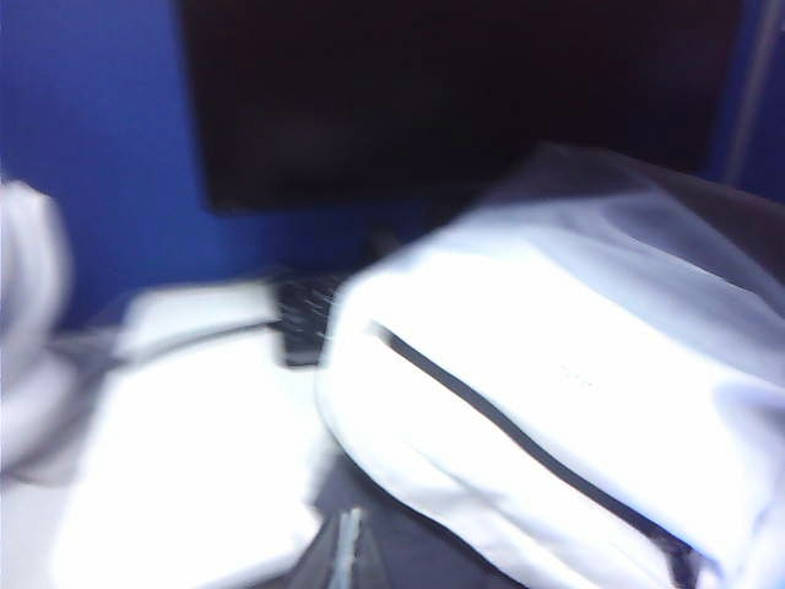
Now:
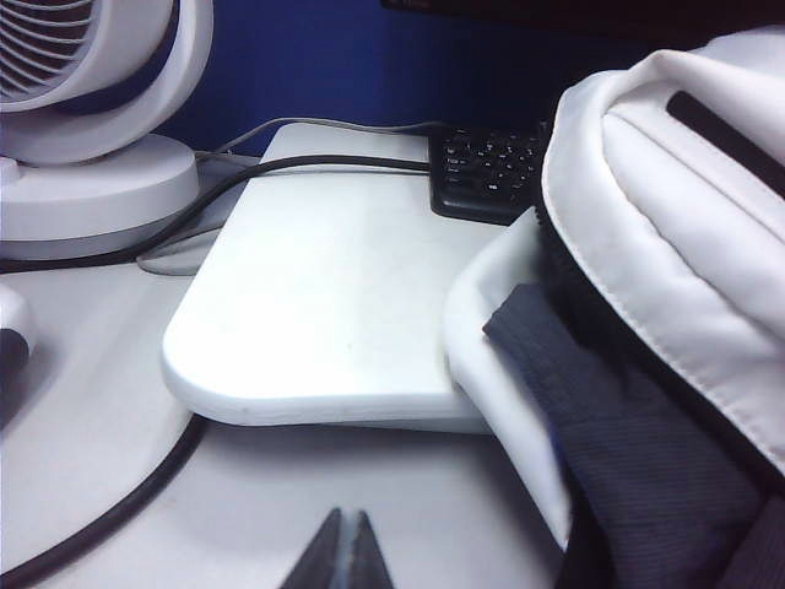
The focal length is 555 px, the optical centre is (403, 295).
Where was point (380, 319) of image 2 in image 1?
[236, 495]
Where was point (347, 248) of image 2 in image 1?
[204, 428]
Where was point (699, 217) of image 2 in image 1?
[410, 414]
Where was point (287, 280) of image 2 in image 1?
[153, 478]
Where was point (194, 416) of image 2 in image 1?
out of view
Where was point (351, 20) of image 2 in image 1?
[180, 204]
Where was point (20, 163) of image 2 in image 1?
out of view
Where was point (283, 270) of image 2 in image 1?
[149, 468]
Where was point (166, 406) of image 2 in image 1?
out of view
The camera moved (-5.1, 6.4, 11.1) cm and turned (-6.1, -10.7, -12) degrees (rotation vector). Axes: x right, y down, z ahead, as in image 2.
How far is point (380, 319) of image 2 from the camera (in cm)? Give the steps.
Same point in image 1: (236, 495)
Lens distortion: small
With the camera's turn undone = (236, 495) rotated by (6.1, 10.7, 12) degrees = (318, 398)
Parallax in y = 398 - 319 = 79 px
Pixels from centre = 398 - 295 = 103 px
Depth = (focal length · move down - pixels from centre · move ahead) / parallax = (555 · 6.4 - 103 · 11.1) / 79 = (3552 - 1143.3) / 79 = 2408.7 / 79 = 30.5 cm
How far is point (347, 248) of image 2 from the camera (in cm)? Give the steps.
Same point in image 1: (204, 428)
Lens distortion: small
With the camera's turn undone = (204, 428) rotated by (6.1, 10.7, 12) degrees = (301, 331)
Parallax in y = 331 - 248 = 83 px
Pixels from centre = 331 - 295 = 36 px
Depth = (focal length · move down - pixels from centre · move ahead) / parallax = (555 · 6.4 - 36 · 11.1) / 83 = (3552 - 399.6) / 83 = 3152.4 / 83 = 38.0 cm
